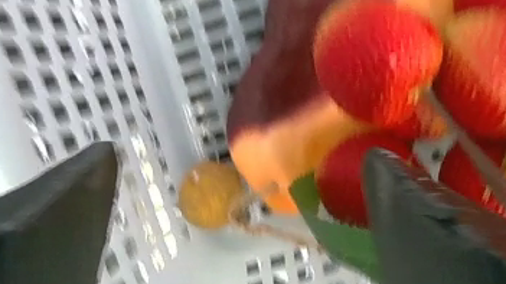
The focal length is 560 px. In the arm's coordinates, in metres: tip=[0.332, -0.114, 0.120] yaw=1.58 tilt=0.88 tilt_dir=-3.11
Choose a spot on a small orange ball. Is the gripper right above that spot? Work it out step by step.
Small orange ball: at (211, 193)
Going straight down, the gripper lands at: (247, 141)
Offset right in the picture ≈ -0.014 m
Offset up in the picture ≈ -0.023 m
Picture right, in the arm's axes = (cos(yaw), sin(yaw)) = (cos(1.58), sin(1.58)) = (-0.009, 1.000)
Picture up, in the arm's axes = (-sin(yaw), cos(yaw)) = (-1.000, -0.009)
Move = offset right × picture right + offset up × picture up = -0.014 × (-0.009, 1.000) + (-0.023) × (-1.000, -0.009) = (0.023, -0.014) m
Target = tip + move = (0.332, -0.114) + (0.023, -0.014) = (0.355, -0.128) m
Length of the move = √(0.023² + (-0.014)²) = 0.027 m
Lined up (within 0.02 m)? 0.027 ≥ 0.02, so no
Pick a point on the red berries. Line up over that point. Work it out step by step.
Red berries: at (505, 72)
Going straight down, the gripper lands at: (247, 141)
Offset right in the picture ≈ 0.073 m
Offset up in the picture ≈ 0.025 m
Picture right, in the arm's axes = (cos(yaw), sin(yaw)) = (cos(1.58), sin(1.58)) = (-0.009, 1.000)
Picture up, in the arm's axes = (-sin(yaw), cos(yaw)) = (-1.000, -0.009)
Move = offset right × picture right + offset up × picture up = 0.073 × (-0.009, 1.000) + 0.025 × (-1.000, -0.009) = (-0.026, 0.073) m
Target = tip + move = (0.332, -0.114) + (-0.026, 0.073) = (0.306, -0.041) m
Length of the move = √((-0.026)² + 0.073²) = 0.077 m
Lined up already (within 0.02 m)? 0.077 ≥ 0.02, so no
